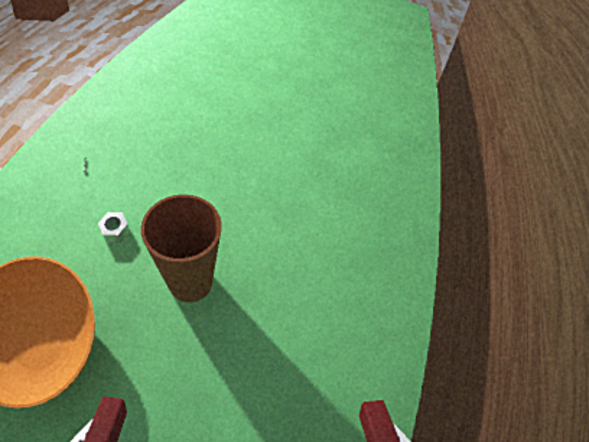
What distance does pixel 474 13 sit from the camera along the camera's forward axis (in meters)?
0.922

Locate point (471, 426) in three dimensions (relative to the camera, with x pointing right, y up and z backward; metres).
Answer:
(0.242, -0.269, -0.421)

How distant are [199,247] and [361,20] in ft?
2.509

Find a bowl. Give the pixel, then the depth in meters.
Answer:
(26, 332), 0.323 meters

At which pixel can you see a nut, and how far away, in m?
(114, 221), 0.420 m

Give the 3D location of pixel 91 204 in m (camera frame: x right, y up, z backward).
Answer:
(-0.256, 0.021, -0.436)

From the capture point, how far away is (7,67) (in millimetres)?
1729

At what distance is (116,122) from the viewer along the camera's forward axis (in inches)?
20.83

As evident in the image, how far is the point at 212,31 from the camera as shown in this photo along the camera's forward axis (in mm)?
732

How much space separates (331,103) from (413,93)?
0.618 ft

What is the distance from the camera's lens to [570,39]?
41.3 cm

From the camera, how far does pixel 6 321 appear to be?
321mm

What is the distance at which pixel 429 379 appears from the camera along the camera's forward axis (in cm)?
61.7

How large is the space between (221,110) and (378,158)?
254 millimetres

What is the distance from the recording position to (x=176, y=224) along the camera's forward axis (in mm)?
357

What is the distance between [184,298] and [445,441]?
1.392 feet

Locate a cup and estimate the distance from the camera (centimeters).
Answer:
(184, 239), 37.6 centimeters

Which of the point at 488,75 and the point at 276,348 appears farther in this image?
the point at 488,75
